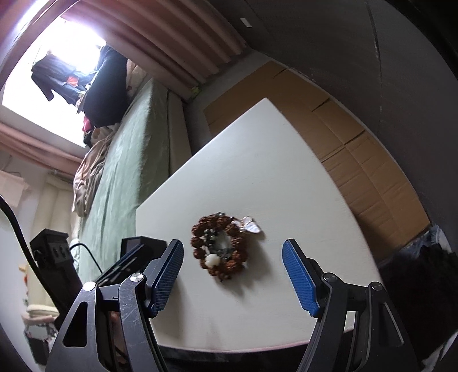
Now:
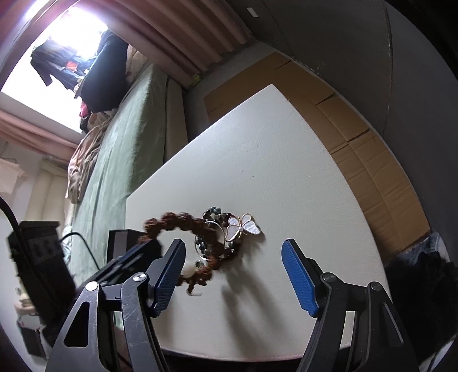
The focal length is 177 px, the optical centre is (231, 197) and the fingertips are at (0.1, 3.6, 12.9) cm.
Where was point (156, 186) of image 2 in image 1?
[164, 197]
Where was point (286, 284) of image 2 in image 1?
[287, 281]
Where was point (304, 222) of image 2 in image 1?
[303, 223]
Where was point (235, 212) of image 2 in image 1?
[237, 215]
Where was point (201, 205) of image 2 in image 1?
[207, 211]
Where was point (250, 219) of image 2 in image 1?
[250, 220]
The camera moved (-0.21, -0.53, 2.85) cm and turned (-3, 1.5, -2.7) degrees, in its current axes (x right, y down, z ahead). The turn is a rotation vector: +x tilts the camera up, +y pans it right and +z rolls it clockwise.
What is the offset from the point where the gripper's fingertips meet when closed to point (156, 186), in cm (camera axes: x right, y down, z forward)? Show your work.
Match in image 1: (164, 197)
Lens distortion: small
Without the rotation = (164, 197) rotated by (3, -1.5, 2.7) degrees = (159, 184)
Shift in x = 159 - 156 = 3 px, too small to triangulate
Depth ≈ 34.1 cm
Right of the camera ≈ -15.6 cm
Down from the camera ≈ -2.2 cm
Offset = (right, down, depth) - fingertips = (-15.6, -2.2, 34.1) - (0.1, 3.6, 12.9) = (-15.7, -5.8, 21.2) cm
If I closed now, would that point be between the fingertips? no
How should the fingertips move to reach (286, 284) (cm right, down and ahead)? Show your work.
Match in image 1: (287, 281)
Lens distortion: too large to triangulate
Depth ≈ 15.7 cm
Right of the camera ≈ 5.5 cm
Down from the camera ≈ 8.8 cm
Offset = (right, down, depth) - fingertips = (5.5, 8.8, 15.7) - (0.1, 3.6, 12.9) = (5.4, 5.2, 2.8) cm
If I closed now, would that point be between the fingertips? no
